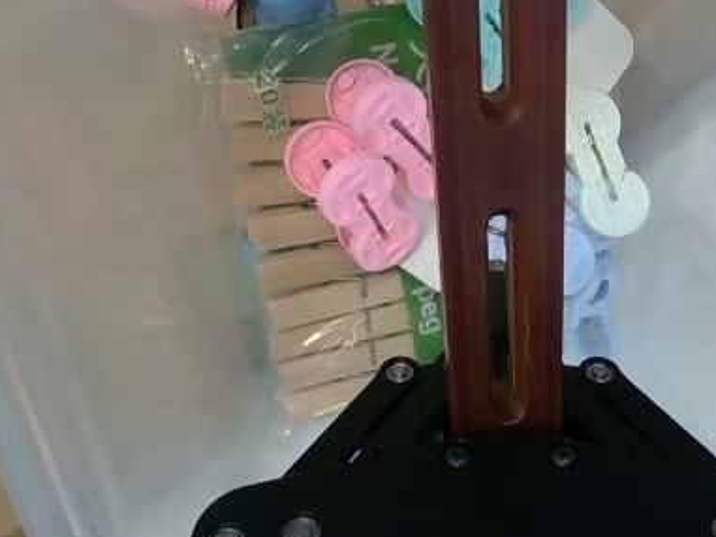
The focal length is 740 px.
camera distance pixel (709, 106) minus pixel (577, 490): 243 mm
pixel (513, 536) observed depth: 110 mm
Euclidean pixel (408, 477)–pixel (709, 106): 316 mm
depth of pixel (668, 226): 370 mm
measured depth of pixel (647, 94): 378 mm
further back: pixel (408, 477) or pixel (711, 85): pixel (711, 85)
